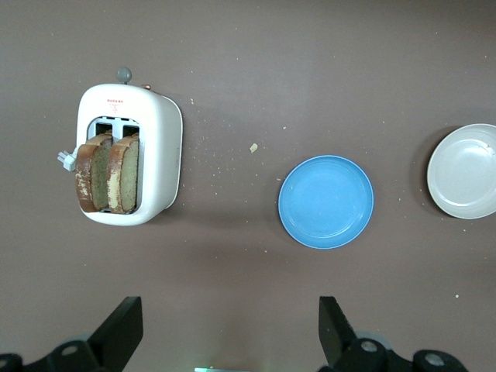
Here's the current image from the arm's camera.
Query: Judging by the image, how wide do you think the blue plate is?
Options: 10.2 cm | 39.0 cm | 20.0 cm
Result: 20.0 cm
Query: From where this photo was taken, how far away is the blue plate?
Options: 63.8 cm | 114.8 cm
Result: 63.8 cm
Query: Work out how far the white toaster is from the camera's viewpoint.
Options: 50.6 cm | 31.3 cm
Result: 50.6 cm
